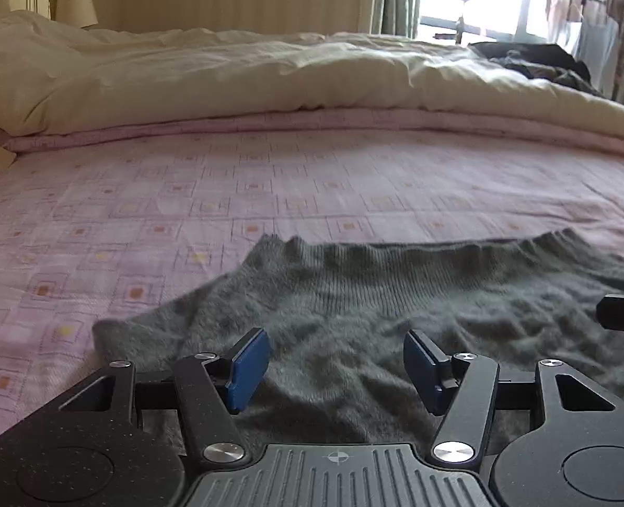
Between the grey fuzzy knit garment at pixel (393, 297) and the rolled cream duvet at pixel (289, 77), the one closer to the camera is the grey fuzzy knit garment.
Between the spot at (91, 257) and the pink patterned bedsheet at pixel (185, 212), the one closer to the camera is the spot at (91, 257).
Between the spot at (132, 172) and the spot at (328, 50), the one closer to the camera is the spot at (132, 172).
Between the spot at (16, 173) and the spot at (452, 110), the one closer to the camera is the spot at (16, 173).
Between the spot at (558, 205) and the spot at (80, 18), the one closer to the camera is the spot at (558, 205).
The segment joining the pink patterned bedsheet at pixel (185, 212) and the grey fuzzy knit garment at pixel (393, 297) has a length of 19.8 cm.
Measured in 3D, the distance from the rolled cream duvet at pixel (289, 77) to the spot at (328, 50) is 14.6 cm.
